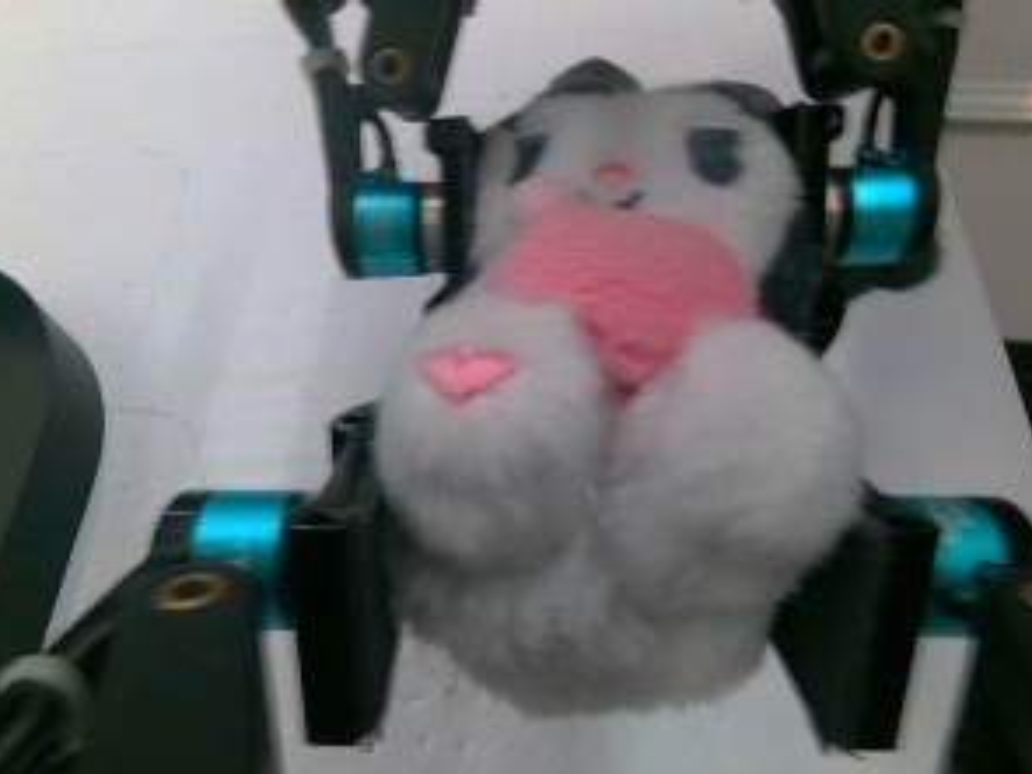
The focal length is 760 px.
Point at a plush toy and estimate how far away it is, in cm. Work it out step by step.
Pixel: (620, 443)
Edge pixels: (382, 415), (812, 359)
Apparent span = sqrt((812 - 382)^2 + (415 - 359)^2) = 434 px
Physical span: about 4.1 cm
Depth = focal length * physical span / apparent span = 760 * 4.1 / 434 = 7.2 cm
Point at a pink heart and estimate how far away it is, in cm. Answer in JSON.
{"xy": [460, 376], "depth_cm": 7.0}
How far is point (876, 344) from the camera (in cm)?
24.8
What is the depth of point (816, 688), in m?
0.080
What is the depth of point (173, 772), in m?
0.049
